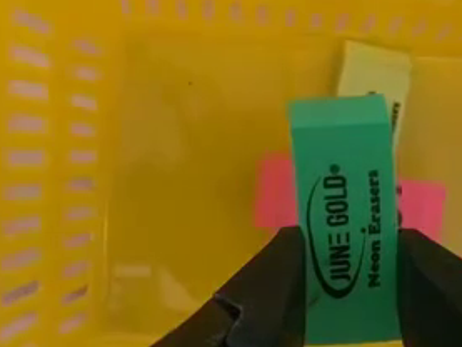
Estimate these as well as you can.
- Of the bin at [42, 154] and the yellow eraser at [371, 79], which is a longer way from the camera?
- The yellow eraser
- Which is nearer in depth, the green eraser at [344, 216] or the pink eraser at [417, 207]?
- The green eraser
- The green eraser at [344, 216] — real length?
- Approx. 4.5 centimetres
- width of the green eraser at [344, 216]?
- Approx. 1.8 centimetres
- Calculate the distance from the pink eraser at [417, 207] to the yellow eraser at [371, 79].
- Approx. 3.8 centimetres
